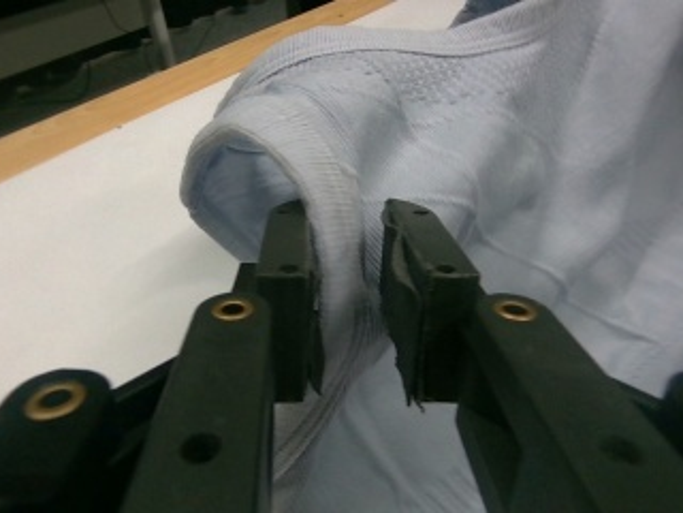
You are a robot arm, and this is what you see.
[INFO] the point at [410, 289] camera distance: 8.1 cm
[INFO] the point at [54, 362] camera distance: 19.6 cm
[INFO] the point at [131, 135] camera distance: 32.4 cm
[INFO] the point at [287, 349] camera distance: 8.1 cm
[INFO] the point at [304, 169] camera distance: 10.2 cm
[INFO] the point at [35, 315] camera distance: 21.3 cm
